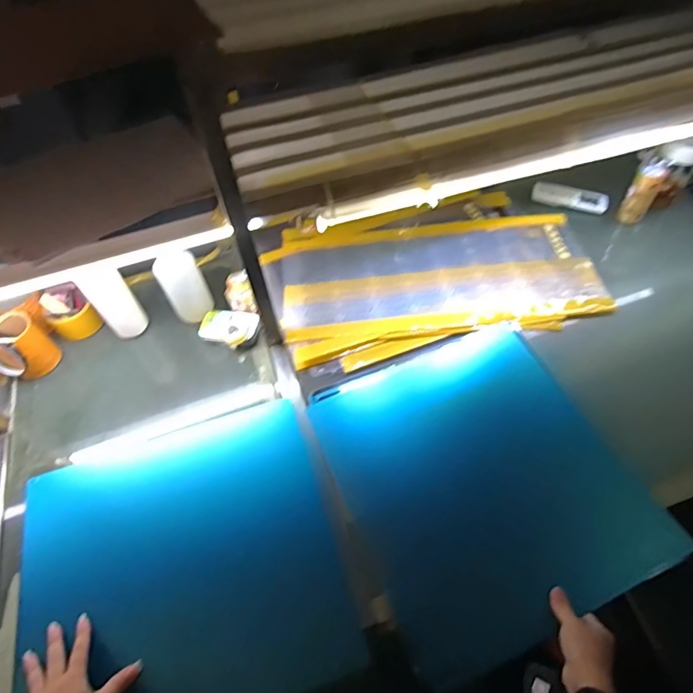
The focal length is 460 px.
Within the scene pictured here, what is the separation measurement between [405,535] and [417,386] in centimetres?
29.2

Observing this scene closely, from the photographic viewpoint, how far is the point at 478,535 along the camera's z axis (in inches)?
33.09

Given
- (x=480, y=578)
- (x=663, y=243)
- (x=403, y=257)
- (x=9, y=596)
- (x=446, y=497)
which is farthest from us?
(x=663, y=243)

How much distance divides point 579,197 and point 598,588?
2.676 feet

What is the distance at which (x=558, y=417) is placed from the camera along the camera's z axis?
0.874m

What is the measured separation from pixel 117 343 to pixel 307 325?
36.9 cm

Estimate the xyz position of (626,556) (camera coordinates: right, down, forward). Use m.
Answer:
(0.407, 0.305, 0.675)

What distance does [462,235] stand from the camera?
40.66 inches

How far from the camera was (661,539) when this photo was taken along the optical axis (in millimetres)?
657

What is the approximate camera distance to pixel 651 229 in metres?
1.239

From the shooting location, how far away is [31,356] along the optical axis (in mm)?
824

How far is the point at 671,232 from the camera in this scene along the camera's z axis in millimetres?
1210

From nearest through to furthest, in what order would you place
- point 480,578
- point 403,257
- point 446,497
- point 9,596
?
point 9,596
point 480,578
point 446,497
point 403,257

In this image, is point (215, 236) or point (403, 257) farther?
point (403, 257)

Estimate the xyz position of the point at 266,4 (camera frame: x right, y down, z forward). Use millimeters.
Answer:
(-102, -438, 594)

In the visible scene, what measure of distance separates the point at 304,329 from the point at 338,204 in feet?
0.946

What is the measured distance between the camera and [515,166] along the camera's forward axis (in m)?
0.731

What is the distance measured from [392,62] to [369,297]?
46.1 centimetres

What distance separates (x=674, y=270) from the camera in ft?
3.929

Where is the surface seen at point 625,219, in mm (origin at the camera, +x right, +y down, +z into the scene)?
(620, -282, 1031)

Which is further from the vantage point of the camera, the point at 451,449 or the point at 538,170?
the point at 451,449

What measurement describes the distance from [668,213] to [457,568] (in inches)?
41.82

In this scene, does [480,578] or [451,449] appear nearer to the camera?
[480,578]
